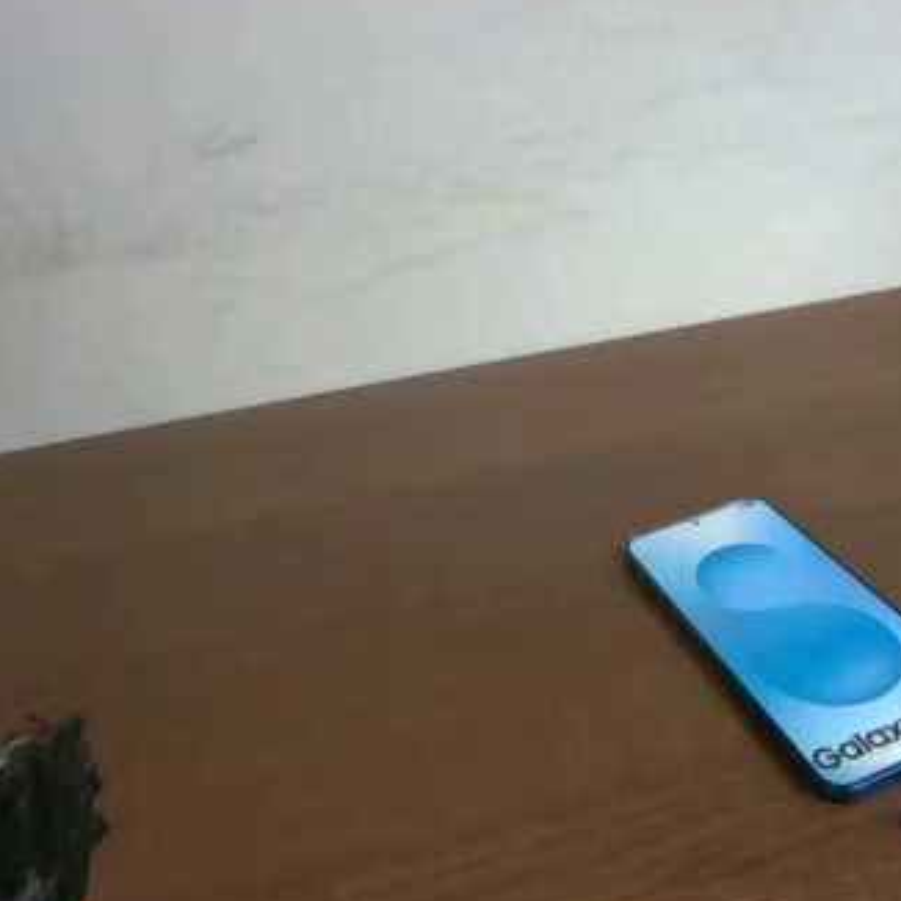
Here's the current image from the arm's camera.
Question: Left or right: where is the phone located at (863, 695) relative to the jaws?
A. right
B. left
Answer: A.

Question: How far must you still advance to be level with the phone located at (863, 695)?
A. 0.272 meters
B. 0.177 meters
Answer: B.

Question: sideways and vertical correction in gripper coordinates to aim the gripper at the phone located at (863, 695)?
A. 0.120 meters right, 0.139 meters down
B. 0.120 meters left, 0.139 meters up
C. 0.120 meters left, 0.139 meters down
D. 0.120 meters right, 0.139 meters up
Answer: A.

